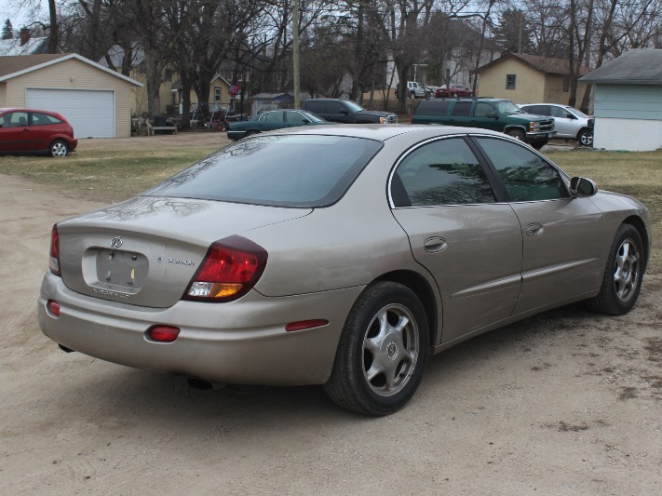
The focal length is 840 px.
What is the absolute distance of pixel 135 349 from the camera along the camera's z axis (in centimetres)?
398

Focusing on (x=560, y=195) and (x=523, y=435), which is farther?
(x=560, y=195)

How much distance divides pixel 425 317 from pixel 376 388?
19.7 inches

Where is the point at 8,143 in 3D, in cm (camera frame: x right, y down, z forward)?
(-942, -305, 2481)

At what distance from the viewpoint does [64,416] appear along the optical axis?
4.47 m

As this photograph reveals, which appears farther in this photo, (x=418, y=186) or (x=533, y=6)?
(x=533, y=6)

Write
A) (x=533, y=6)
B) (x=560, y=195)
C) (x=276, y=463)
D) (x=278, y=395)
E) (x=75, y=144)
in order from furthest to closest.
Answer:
(x=533, y=6) → (x=75, y=144) → (x=560, y=195) → (x=278, y=395) → (x=276, y=463)

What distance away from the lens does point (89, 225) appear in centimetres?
429

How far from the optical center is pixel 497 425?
14.0 ft

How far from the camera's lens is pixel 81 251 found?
432 cm

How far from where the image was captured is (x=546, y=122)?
28.4 m

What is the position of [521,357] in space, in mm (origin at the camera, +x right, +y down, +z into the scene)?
(1236, 711, 5450)

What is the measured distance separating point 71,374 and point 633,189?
12048 mm

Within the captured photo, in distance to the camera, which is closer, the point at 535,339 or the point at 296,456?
the point at 296,456

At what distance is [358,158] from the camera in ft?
15.5

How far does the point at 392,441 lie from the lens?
4.08 meters

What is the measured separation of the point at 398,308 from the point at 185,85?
5082 centimetres

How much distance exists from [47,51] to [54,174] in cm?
3524

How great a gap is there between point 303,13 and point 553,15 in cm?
1627

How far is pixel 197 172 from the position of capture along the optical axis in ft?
16.9

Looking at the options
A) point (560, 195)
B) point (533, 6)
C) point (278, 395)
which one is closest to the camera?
point (278, 395)

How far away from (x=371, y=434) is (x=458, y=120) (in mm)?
25598

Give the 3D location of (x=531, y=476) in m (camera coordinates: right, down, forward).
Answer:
(0.87, 1.00, 3.68)
